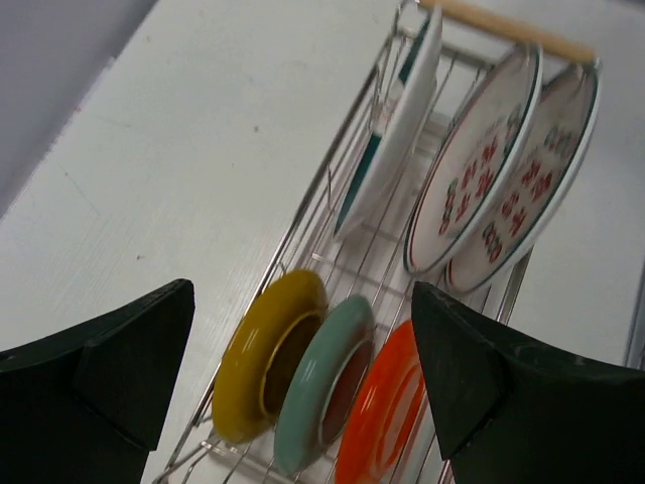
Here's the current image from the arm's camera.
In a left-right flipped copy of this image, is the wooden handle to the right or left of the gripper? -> left
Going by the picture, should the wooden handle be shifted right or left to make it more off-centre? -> right
